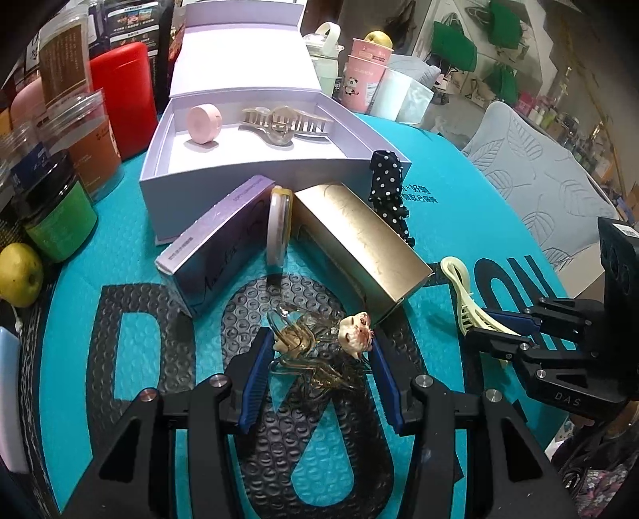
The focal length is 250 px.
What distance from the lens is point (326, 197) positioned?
0.550 feet

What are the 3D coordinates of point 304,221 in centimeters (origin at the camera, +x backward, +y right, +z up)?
(-16.7, -0.9, 3.4)

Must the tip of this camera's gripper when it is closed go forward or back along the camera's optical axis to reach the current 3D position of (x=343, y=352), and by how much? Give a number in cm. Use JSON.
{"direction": "back", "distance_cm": 2.3}

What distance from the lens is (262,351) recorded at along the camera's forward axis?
0.317 feet

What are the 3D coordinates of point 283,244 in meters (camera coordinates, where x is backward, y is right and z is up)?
(-0.150, -0.022, 0.016)

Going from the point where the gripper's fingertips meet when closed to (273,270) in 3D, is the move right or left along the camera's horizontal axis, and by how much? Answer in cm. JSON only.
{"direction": "left", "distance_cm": 3.1}

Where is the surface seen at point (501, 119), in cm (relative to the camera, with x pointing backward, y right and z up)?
(-39.9, 46.5, 38.1)

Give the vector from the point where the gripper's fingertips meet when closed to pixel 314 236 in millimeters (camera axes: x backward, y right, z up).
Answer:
(-35, -2, 58)

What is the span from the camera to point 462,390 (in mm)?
141

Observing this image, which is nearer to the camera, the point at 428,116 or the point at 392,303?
the point at 392,303

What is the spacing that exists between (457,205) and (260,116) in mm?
292

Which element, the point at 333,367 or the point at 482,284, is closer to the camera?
the point at 333,367

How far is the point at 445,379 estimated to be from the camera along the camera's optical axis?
144mm

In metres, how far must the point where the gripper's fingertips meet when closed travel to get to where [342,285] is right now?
0.043

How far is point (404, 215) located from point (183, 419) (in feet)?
0.608

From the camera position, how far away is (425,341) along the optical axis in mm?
160

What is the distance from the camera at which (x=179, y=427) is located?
61 mm

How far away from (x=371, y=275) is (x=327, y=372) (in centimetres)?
6.1

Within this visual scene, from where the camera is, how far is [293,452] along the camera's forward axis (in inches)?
4.04

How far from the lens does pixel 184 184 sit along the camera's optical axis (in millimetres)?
135

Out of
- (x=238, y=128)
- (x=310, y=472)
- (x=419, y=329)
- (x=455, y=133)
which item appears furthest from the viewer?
(x=455, y=133)

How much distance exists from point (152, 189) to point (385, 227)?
160 millimetres

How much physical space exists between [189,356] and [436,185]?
35.4 cm

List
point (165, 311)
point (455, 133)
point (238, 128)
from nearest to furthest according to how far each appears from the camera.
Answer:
1. point (165, 311)
2. point (238, 128)
3. point (455, 133)

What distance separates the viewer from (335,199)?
16.8cm

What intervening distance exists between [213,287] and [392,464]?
5.97 inches

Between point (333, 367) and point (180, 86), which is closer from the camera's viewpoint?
point (333, 367)
